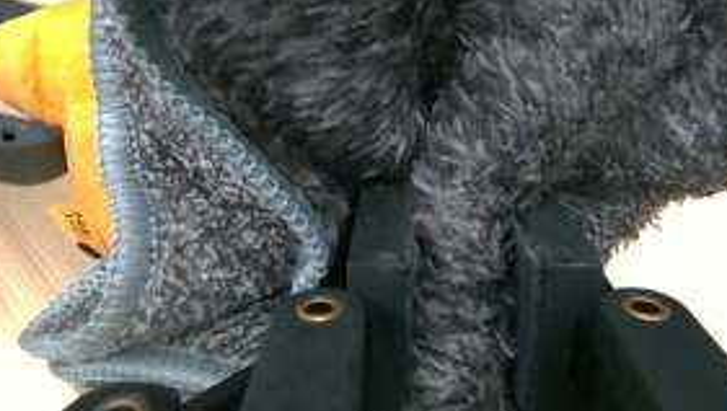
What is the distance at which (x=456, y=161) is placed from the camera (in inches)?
3.34

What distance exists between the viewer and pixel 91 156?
0.436 feet

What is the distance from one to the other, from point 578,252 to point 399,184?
1.25 inches

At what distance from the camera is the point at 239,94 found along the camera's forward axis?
83 mm

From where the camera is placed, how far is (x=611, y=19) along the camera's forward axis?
0.248 feet

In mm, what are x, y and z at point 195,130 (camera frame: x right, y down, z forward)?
(-24, -11, 81)

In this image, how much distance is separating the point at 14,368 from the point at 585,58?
0.705ft

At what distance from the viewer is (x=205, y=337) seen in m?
0.089

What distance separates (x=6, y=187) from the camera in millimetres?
236

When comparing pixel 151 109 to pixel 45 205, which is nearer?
pixel 151 109

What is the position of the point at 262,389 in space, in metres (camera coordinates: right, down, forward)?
(-0.010, 0.018, 0.058)

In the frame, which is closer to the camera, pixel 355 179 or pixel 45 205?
pixel 355 179

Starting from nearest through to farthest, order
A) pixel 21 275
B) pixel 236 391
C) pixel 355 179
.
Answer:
pixel 236 391
pixel 355 179
pixel 21 275

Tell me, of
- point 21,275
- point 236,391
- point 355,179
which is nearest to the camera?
point 236,391

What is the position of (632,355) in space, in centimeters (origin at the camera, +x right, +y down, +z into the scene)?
(3.0, 1.6, 6.0)

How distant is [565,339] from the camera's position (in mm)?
73

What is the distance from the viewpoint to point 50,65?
0.129m

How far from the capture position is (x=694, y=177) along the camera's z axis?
0.085 m

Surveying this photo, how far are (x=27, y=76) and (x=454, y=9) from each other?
101 mm

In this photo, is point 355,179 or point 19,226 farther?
point 19,226

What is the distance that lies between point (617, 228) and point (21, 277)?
0.213 metres

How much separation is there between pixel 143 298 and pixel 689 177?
8.6cm

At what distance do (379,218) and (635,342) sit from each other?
0.127ft
